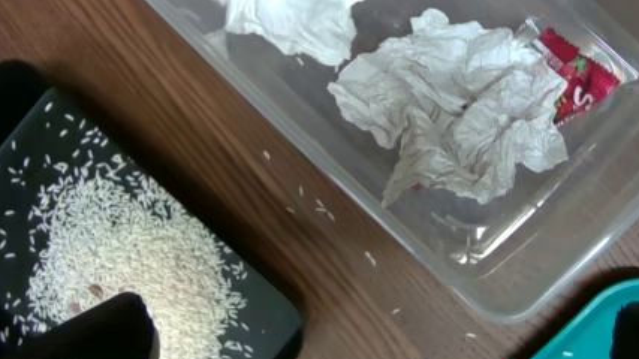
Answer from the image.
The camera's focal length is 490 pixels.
1. The black tray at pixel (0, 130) closer than 20 cm to the fingertips? Yes or no?
No.
